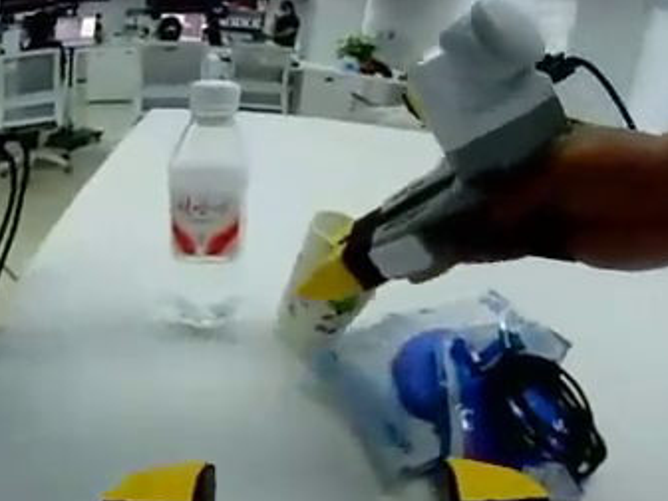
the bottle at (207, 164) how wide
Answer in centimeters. 4.9 cm.
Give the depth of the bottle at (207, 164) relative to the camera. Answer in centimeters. 25.0 cm.
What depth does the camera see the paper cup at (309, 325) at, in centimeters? 28.7 cm.
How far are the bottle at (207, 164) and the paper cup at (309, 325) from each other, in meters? 0.126 m.
